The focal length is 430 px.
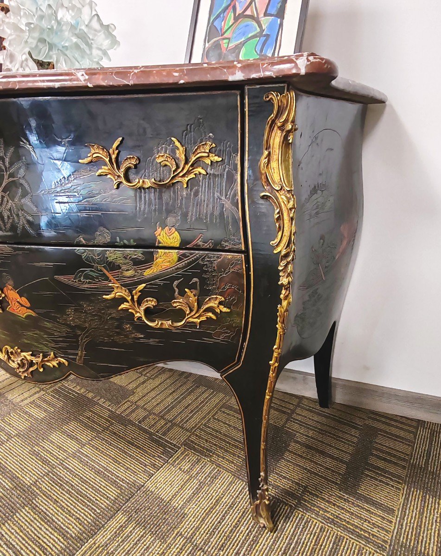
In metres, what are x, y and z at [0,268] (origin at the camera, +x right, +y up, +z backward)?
(-0.41, 0.02, -0.80)

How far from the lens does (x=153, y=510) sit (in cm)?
85

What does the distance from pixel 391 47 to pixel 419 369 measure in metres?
0.77

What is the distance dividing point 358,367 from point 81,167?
0.88 m

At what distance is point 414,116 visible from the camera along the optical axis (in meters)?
0.96

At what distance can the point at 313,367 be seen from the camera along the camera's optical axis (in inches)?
48.8

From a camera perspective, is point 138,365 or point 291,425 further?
point 291,425

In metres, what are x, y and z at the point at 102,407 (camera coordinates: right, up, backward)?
(-0.33, -0.36, -1.20)

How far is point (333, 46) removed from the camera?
984 millimetres

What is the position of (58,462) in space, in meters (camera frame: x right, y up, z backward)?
(-0.37, -0.43, -0.99)

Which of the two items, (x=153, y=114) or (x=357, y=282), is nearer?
(x=153, y=114)

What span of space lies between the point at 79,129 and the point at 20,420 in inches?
32.3

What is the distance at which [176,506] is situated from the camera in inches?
34.0

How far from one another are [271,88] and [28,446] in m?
0.97

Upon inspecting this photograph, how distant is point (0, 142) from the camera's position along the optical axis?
730mm

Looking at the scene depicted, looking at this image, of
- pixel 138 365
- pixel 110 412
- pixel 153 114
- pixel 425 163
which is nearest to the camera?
pixel 153 114

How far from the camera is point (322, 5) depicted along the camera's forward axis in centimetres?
97

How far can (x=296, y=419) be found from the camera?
1.13 m

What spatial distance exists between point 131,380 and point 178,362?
0.16 metres

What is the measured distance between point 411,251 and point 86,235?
758mm

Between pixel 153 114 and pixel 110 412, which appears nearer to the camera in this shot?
pixel 153 114

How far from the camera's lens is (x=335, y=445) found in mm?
1032

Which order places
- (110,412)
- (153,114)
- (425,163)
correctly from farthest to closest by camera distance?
1. (110,412)
2. (425,163)
3. (153,114)
